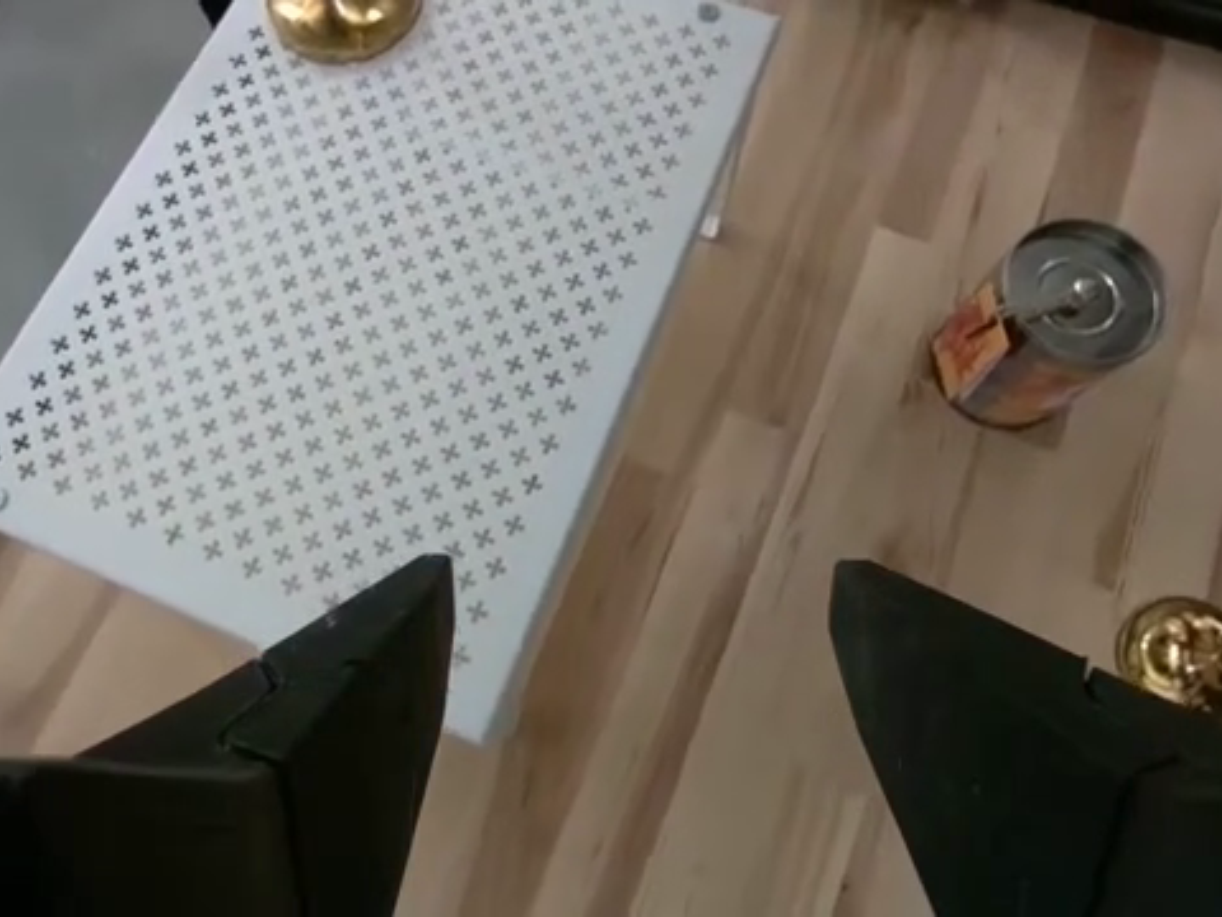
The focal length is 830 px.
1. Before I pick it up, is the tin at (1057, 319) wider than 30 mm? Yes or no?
yes
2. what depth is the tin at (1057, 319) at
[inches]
around 15.1 in
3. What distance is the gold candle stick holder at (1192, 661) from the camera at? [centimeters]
around 40.5 cm
